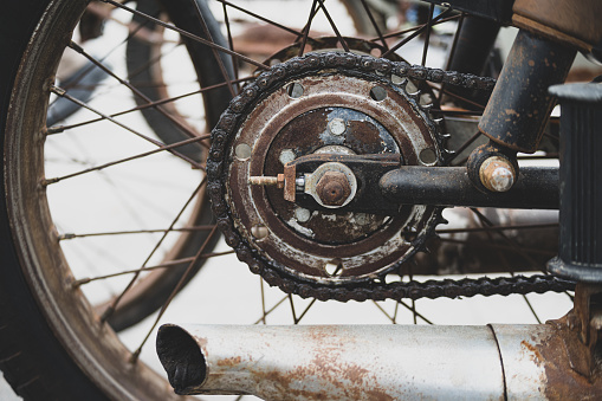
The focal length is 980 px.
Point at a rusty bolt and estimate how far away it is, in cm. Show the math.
Location: (334, 188)
Edges: (327, 205), (340, 172)
Size in the image = √((340 - 327)² + (205 - 172)²) = 35 px
True size ≈ 2.6 cm
Depth = focal length × true size / size in the image = 980 × 2.6 / 35 = 72.8 cm
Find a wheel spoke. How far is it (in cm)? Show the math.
Location: (141, 108)
Edges: (46, 134), (250, 79)
Size in the image = √((250 - 46)² + (134 - 79)²) = 211 px
True size ≈ 17.1 cm
Depth = focal length × true size / size in the image = 980 × 17.1 / 211 = 79.4 cm
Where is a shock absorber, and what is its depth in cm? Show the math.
Location: (518, 108)
Edges: (484, 189), (548, 39)
Size in the image = √((548 - 484)² + (189 - 39)²) = 163 px
True size ≈ 11.1 cm
Depth = focal length × true size / size in the image = 980 × 11.1 / 163 = 66.7 cm
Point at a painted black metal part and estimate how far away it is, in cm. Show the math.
Location: (427, 185)
Edges: (297, 175), (557, 192)
Size in the image = √((557 - 297)² + (192 - 175)²) = 261 px
True size ≈ 18.9 cm
Depth = focal length × true size / size in the image = 980 × 18.9 / 261 = 71.0 cm
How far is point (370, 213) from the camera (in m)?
0.746
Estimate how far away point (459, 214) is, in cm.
96.4
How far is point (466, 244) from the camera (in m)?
0.932
